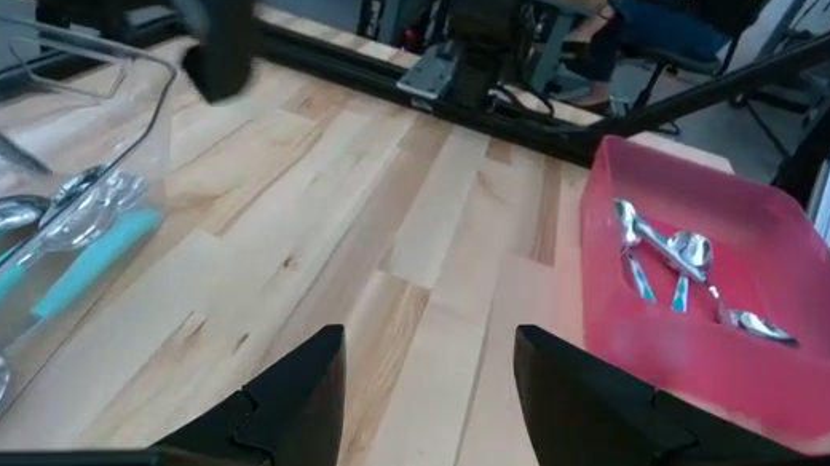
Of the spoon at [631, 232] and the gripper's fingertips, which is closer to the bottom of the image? The gripper's fingertips
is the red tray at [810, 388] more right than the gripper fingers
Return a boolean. True
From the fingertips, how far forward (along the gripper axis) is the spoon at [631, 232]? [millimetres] 366
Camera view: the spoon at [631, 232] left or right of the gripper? right
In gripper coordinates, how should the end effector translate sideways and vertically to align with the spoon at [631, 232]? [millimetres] right 220, down 86
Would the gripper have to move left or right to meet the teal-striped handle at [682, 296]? right
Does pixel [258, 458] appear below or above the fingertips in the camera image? Below
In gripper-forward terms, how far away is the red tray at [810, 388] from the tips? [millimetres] 171
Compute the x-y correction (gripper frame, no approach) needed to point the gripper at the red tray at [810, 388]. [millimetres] right 249, down 125
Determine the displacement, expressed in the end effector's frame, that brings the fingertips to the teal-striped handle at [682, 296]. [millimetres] right 238, down 120, forward 297
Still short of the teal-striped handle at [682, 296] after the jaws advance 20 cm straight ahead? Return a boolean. True
